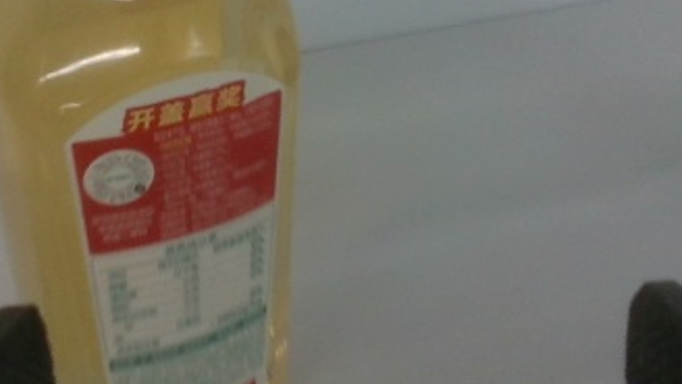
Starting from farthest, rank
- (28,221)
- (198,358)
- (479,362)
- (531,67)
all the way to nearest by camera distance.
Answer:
(531,67), (479,362), (198,358), (28,221)

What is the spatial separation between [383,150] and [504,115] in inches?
2.27

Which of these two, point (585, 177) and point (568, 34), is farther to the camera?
point (568, 34)

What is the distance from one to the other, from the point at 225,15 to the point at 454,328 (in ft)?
0.48

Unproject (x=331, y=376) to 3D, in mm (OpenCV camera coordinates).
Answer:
(-3, 55, 285)

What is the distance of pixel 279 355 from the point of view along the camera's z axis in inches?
10.33

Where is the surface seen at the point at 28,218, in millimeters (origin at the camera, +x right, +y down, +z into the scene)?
(-62, 5, 188)

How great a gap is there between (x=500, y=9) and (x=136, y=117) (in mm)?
315

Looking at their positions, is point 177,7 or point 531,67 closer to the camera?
point 177,7

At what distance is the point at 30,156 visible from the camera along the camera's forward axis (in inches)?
6.88

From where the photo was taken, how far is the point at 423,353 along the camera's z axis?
0.29 metres

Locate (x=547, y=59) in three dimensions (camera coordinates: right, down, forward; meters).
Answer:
(0.093, -0.060, 0.425)

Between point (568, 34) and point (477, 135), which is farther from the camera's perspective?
point (568, 34)

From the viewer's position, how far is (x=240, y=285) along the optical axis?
216mm

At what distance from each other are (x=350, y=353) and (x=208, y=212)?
0.362 ft

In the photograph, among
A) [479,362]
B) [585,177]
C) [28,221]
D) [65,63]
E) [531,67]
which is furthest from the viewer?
[531,67]

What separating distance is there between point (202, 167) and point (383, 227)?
15.5 cm

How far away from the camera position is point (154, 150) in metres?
0.18

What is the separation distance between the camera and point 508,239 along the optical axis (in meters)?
0.33

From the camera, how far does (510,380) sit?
287 millimetres

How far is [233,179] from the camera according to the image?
19.3 centimetres

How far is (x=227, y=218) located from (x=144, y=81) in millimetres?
41

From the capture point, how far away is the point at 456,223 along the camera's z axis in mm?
339
